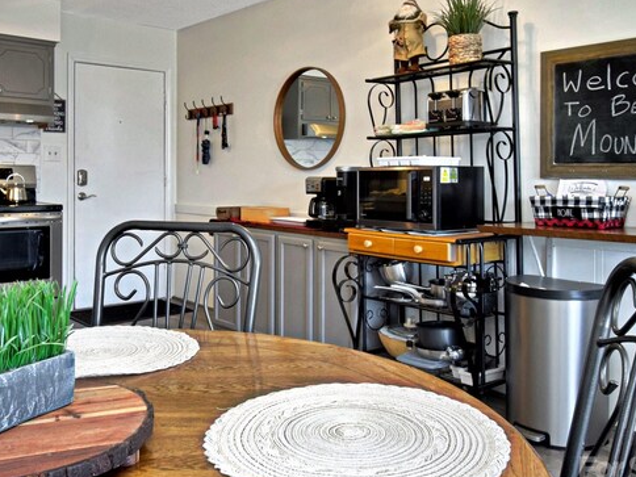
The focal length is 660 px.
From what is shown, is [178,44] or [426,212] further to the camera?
[178,44]

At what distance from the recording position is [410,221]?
10.3 ft

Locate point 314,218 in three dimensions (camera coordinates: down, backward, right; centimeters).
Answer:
(-12, -391, -2)

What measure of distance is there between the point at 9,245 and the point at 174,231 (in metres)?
2.95

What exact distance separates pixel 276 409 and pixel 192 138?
4.82m

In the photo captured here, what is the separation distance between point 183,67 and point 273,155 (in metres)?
1.50

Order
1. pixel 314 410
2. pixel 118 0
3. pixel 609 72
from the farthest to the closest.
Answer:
pixel 118 0 > pixel 609 72 > pixel 314 410

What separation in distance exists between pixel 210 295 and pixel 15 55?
7.25 feet

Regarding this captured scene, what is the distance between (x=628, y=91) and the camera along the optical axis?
283cm

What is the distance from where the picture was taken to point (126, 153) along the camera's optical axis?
550 centimetres

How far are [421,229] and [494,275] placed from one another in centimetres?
42

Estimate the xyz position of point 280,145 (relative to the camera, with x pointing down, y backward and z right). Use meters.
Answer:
(-0.66, -4.68, -0.27)

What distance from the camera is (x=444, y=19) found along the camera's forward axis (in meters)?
3.27

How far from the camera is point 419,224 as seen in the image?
10.2ft

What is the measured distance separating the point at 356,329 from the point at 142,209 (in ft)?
9.05

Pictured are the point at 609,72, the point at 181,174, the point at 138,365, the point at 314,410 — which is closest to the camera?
the point at 314,410

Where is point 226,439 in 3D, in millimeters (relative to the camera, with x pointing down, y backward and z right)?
(268, -893, -122)

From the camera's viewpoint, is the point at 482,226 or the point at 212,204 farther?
the point at 212,204

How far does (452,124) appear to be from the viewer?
315 cm

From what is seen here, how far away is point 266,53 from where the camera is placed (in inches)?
189

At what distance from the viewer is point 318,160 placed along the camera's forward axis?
4.40 m

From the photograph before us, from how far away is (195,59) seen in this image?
553cm

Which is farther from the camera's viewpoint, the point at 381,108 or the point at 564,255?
the point at 381,108
